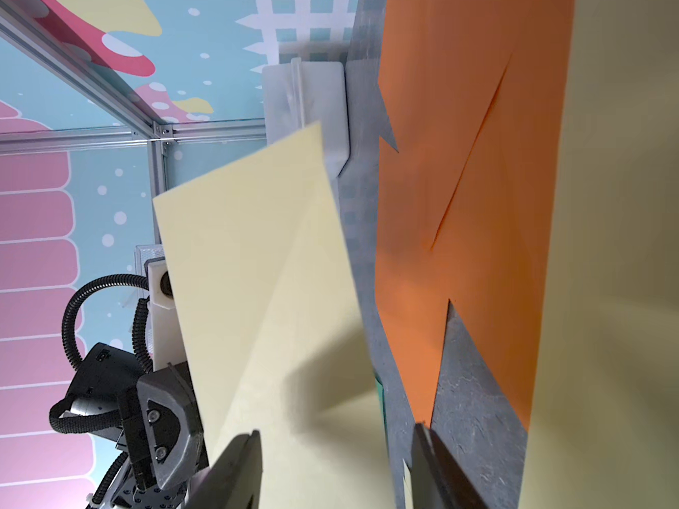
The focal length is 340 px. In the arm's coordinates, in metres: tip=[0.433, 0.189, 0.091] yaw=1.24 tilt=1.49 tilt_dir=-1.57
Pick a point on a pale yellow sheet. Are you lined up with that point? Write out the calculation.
Pale yellow sheet: at (676, 479)
Going straight down, the gripper lands at: (600, 437)
Offset right in the image ≈ 0.014 m
Offset up in the image ≈ 0.014 m (measured in the arm's xy plane; from this camera angle, the point appears below the landing spot)
Image right, in the arm's axes = (cos(yaw), sin(yaw)) = (cos(1.24), sin(1.24)) = (0.325, 0.946)
Image up, in the arm's axes = (-sin(yaw), cos(yaw)) = (-0.946, 0.325)
Move = offset right * image right + offset up * image up = 0.014 * (0.325, 0.946) + 0.014 * (-0.946, 0.325) = (-0.009, 0.018) m
Target = tip + move = (0.433, 0.189) + (-0.009, 0.018) = (0.424, 0.207) m
Length of the move = sqrt((-0.009)^2 + 0.018^2) = 0.02012 m
Lined up (within 0.02 m)? 0.02012 >= 0.02, so no
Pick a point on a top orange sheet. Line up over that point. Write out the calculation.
Top orange sheet: at (479, 26)
Going straight down, the gripper lands at: (600, 437)
Offset right in the image ≈ -0.132 m
Offset up in the image ≈ 0.066 m
Image right, in the arm's axes = (cos(yaw), sin(yaw)) = (cos(1.24), sin(1.24)) = (0.325, 0.946)
Image up, in the arm's axes = (-sin(yaw), cos(yaw)) = (-0.946, 0.325)
Move = offset right * image right + offset up * image up = -0.132 * (0.325, 0.946) + 0.066 * (-0.946, 0.325) = (-0.105, -0.103) m
Target = tip + move = (0.433, 0.189) + (-0.105, -0.103) = (0.328, 0.086) m
Length of the move = sqrt((-0.105)^2 + (-0.103)^2) = 0.147 m
Lined up to begin with (within 0.02 m)? 0.147 >= 0.02, so no
